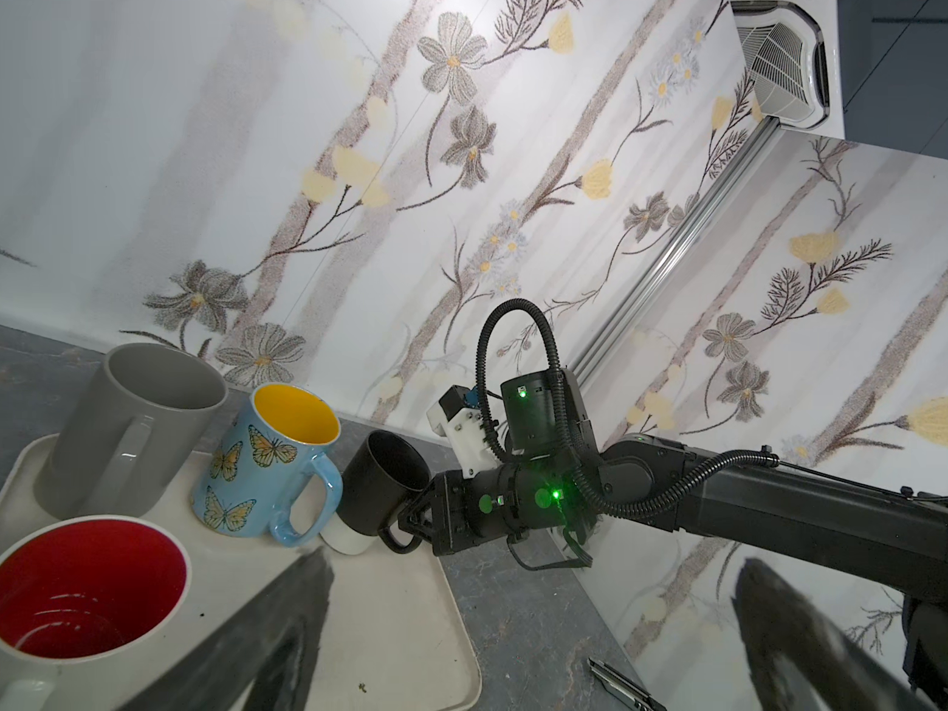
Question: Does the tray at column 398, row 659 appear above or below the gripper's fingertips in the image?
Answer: below

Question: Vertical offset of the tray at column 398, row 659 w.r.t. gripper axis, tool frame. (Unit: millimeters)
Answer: down: 341 mm

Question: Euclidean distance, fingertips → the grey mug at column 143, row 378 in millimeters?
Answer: ~396 mm

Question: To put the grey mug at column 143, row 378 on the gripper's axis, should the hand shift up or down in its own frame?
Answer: down

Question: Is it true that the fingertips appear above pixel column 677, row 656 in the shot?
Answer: yes

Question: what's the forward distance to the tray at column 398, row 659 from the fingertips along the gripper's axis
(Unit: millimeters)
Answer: ~162 mm

